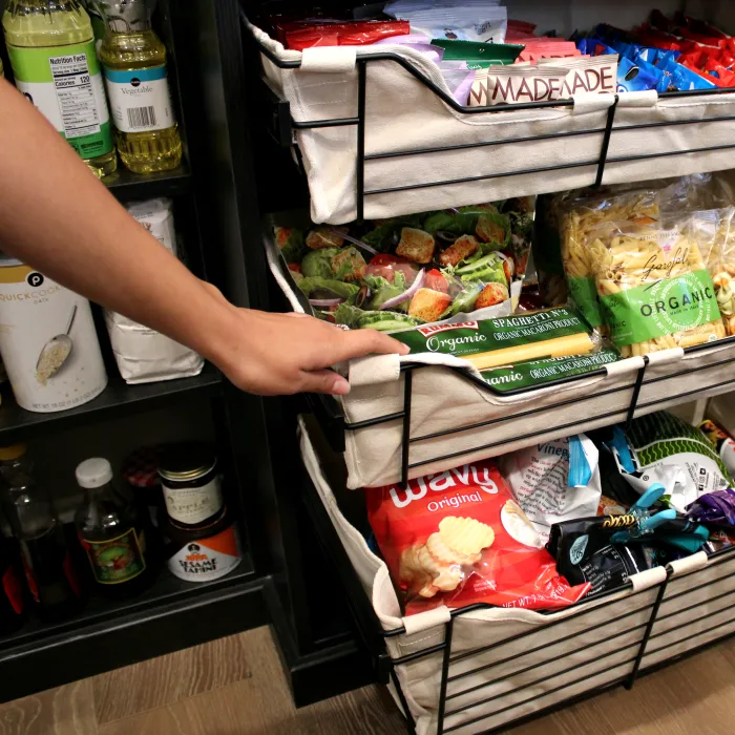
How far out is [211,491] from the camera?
1.22 metres

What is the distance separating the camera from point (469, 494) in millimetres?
853

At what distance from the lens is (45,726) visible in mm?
1165

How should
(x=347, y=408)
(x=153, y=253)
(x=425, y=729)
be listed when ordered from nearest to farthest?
(x=153, y=253) < (x=347, y=408) < (x=425, y=729)

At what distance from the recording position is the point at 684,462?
1021 mm

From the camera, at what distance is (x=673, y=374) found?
83cm

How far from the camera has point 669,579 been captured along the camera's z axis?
0.85 meters

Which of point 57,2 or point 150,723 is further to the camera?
point 150,723

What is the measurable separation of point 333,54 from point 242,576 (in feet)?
3.13

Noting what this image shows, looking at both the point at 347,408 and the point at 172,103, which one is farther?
the point at 172,103

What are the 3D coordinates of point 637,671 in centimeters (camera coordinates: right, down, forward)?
(37, 42, 101)

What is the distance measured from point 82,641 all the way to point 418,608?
0.69 m

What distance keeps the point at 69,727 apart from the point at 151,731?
135mm

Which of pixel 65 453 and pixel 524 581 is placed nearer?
pixel 524 581

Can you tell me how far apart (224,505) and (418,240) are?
649 mm

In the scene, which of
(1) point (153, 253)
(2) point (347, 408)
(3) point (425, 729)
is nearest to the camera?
(1) point (153, 253)

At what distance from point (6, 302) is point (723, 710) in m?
1.20

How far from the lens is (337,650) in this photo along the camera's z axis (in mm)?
1169

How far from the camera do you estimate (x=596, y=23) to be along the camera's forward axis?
3.42 ft

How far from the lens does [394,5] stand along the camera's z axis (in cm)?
79

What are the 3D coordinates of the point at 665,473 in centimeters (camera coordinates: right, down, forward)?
(41, 14, 99)

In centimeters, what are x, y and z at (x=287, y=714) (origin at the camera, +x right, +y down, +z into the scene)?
(-13, 56, 117)

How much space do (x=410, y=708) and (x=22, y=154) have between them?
26.6 inches
